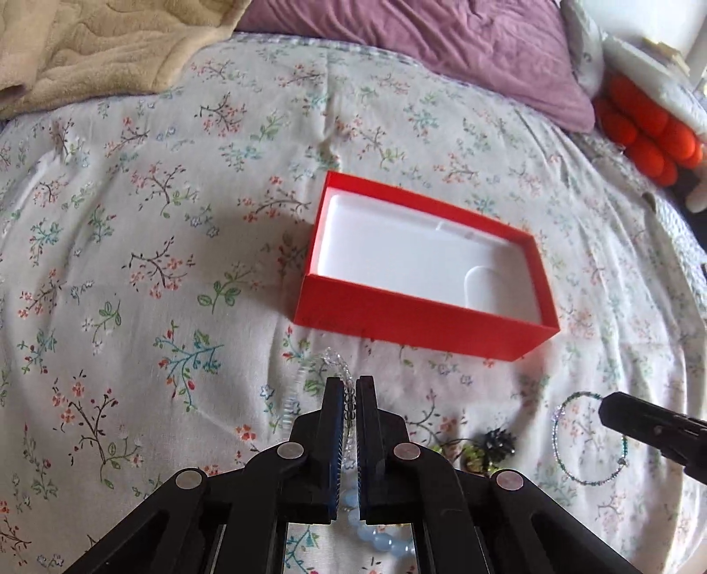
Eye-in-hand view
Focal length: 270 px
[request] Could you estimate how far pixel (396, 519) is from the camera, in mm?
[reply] around 61 mm
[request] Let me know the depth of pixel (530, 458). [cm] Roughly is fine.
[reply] around 20 cm
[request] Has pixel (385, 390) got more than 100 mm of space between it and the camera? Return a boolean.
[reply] true
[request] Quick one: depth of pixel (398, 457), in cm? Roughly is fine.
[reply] around 7 cm
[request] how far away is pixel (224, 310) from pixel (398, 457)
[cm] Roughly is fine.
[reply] around 16 cm
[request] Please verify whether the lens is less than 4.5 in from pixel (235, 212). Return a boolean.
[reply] false
